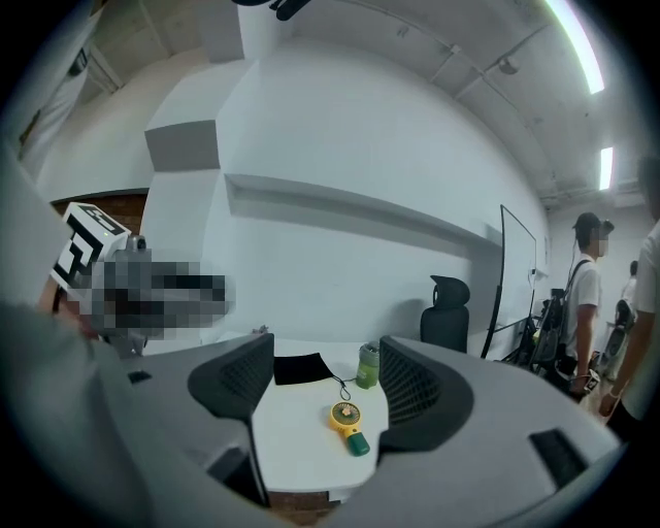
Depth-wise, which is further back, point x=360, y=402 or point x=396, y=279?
Point x=396, y=279 sits farther back.
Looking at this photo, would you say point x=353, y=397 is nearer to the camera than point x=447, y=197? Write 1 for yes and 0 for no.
1
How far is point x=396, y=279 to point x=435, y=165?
0.755 m or so.
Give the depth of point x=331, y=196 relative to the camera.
Maybe 0.728 m.
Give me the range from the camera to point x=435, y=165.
Estimated at 0.761 m.
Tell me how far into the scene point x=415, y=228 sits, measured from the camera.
It's roughly 0.891 m from the lens.
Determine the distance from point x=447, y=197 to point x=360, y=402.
My estimate is 1.088 m.
